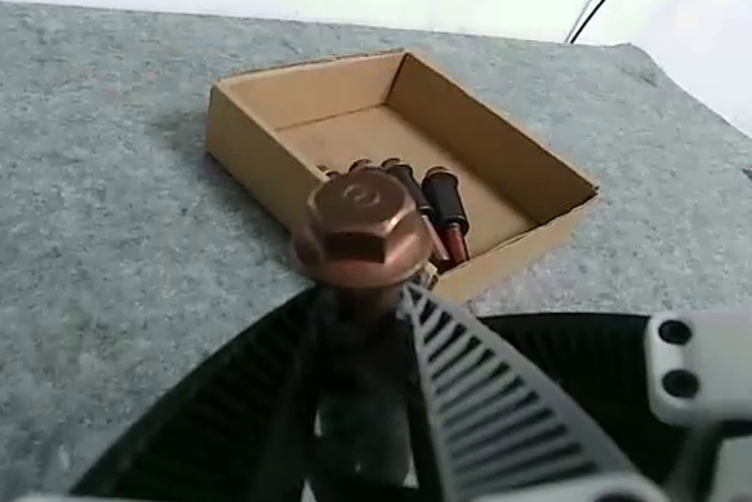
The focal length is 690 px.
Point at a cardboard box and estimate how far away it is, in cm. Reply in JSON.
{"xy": [336, 113], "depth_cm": 40.7}
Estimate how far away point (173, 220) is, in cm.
29.1
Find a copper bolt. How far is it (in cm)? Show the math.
Pixel: (363, 239)
Edges: (297, 258), (416, 210)
Apparent size = sqrt((416 - 297)^2 + (258 - 210)^2) = 128 px
Actual size: about 2.1 cm
Depth = focal length * actual size / apparent size = 690 * 2.1 / 128 = 11.3 cm
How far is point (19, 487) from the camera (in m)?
0.194
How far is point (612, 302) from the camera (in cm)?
34.4
